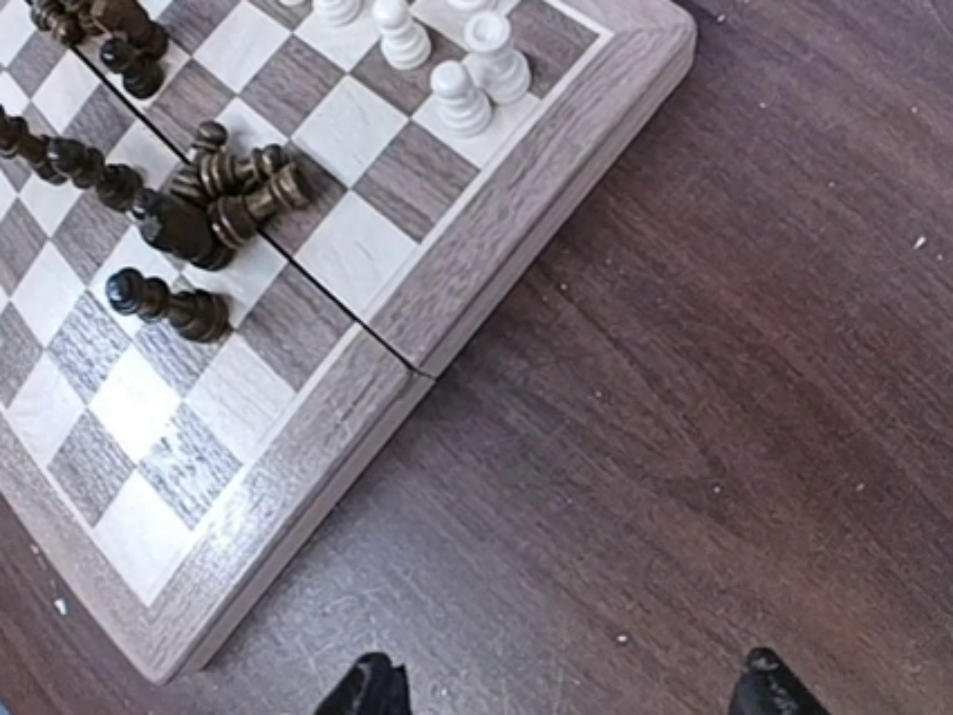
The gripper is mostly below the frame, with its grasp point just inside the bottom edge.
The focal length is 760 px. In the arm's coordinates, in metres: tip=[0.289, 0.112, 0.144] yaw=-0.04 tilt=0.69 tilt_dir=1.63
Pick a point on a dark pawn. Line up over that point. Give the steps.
Dark pawn: at (196, 314)
Spot straight below the gripper: (601, 575)
Gap right in the picture ≈ -0.118 m
Gap up in the picture ≈ 0.077 m
Picture right, in the arm's axes = (cos(yaw), sin(yaw)) = (cos(-0.04), sin(-0.04)) = (0.999, -0.040)
Picture up, in the arm's axes = (-sin(yaw), cos(yaw)) = (0.040, 0.999)
Move = gap right × picture right + gap up × picture up = -0.118 × (0.999, -0.040) + 0.077 × (0.040, 0.999) = (-0.115, 0.082) m
Target = tip + move = (0.289, 0.112) + (-0.115, 0.082) = (0.174, 0.194) m
Distance to move = √((-0.115)² + 0.082²) = 0.141 m
Lined up before moving (within 0.02 m)? 0.141 ≥ 0.02, so no
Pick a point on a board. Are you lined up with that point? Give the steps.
Board: at (171, 467)
Spot straight below the gripper: (601, 575)
Gap right in the picture ≈ -0.135 m
Gap up in the picture ≈ 0.031 m
Picture right, in the arm's axes = (cos(yaw), sin(yaw)) = (cos(-0.04), sin(-0.04)) = (0.999, -0.040)
Picture up, in the arm's axes = (-sin(yaw), cos(yaw)) = (0.040, 0.999)
Move = gap right × picture right + gap up × picture up = -0.135 × (0.999, -0.040) + 0.031 × (0.040, 0.999) = (-0.134, 0.036) m
Target = tip + move = (0.289, 0.112) + (-0.134, 0.036) = (0.155, 0.148) m
Distance to move = √((-0.134)² + 0.036²) = 0.139 m
Lined up (within 0.02 m)? 0.139 ≥ 0.02, so no
